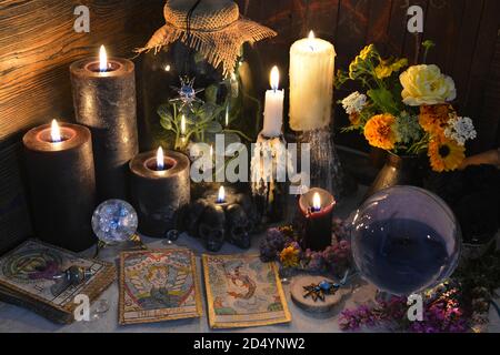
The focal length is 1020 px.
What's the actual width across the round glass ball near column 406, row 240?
Around 0.101 metres
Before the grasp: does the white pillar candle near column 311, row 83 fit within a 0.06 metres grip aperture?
Yes
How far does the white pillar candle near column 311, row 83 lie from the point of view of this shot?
Around 1.044 metres
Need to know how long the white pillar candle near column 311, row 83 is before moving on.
Around 0.101 metres
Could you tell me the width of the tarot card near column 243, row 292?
Around 0.072 metres
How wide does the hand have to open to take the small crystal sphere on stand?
Around 0.047 metres
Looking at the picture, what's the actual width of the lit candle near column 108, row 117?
Around 0.060 metres
